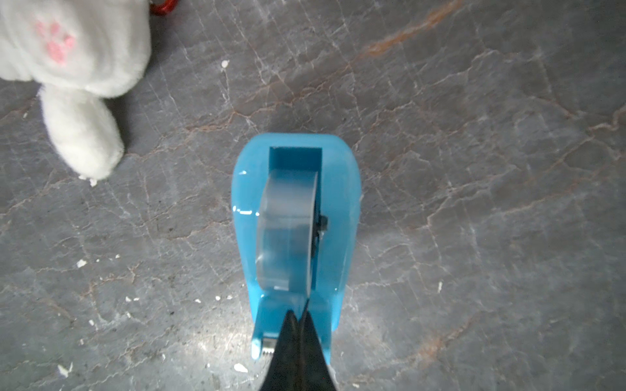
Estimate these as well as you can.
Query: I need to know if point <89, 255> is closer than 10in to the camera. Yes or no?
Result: Yes
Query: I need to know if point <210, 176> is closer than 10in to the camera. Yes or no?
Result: Yes
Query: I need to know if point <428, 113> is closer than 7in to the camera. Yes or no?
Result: Yes
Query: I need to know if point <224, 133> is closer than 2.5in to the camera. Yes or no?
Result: No
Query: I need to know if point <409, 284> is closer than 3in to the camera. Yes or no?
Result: No
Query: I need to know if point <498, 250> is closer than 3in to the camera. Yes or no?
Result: No
